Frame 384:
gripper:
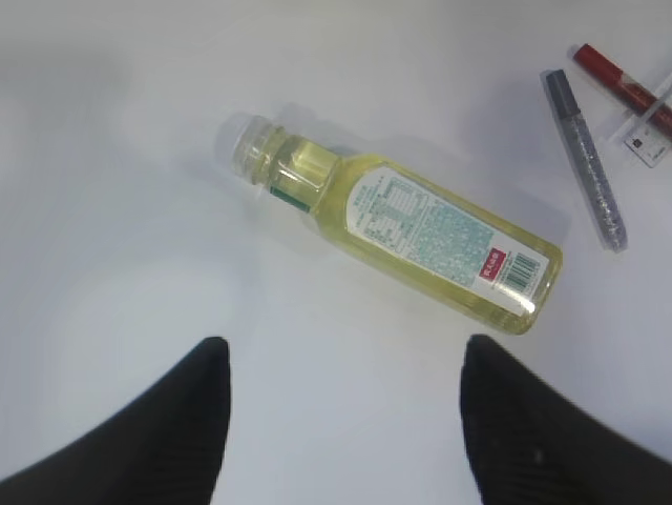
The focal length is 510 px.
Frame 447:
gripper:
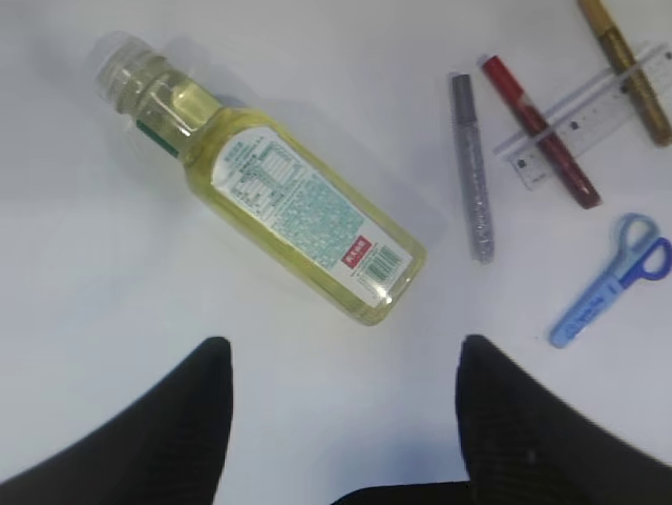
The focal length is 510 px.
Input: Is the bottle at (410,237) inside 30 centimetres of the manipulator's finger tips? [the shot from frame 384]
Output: yes
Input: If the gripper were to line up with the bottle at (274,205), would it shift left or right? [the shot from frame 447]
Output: left
